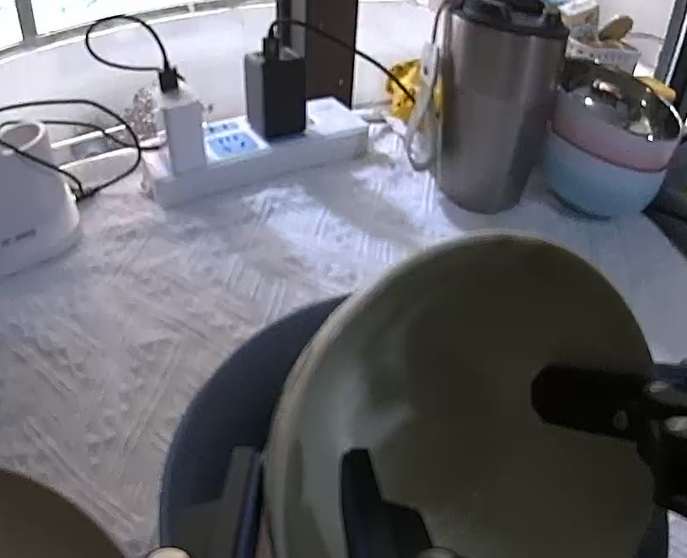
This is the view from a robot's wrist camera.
Input: Nearer to camera: the surface at <303, 316>, or the surface at <517, 265>? Format: JSON
Output: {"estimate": "surface at <517, 265>"}
Input: Nearer to camera: the surface at <292, 341>, or the surface at <185, 16>? Format: JSON
Output: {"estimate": "surface at <292, 341>"}
Input: Nearer to camera: the surface at <165, 116>, or the surface at <485, 430>? Format: JSON
Output: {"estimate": "surface at <485, 430>"}
Input: Need depth of the surface at <303, 147> from the camera. Give it in cm. Format: JSON
Output: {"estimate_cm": 40.2}
Input: Kindly provide the distance between the surface at <292, 341> and the surface at <165, 116>. Give it in cm. Format: JSON
Output: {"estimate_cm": 21.9}
